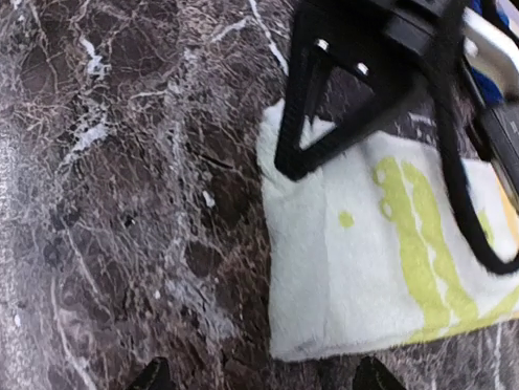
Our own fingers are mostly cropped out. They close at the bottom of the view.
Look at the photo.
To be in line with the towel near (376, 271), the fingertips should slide 6 centimeters to the right.
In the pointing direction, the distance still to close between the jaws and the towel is 8 centimeters.
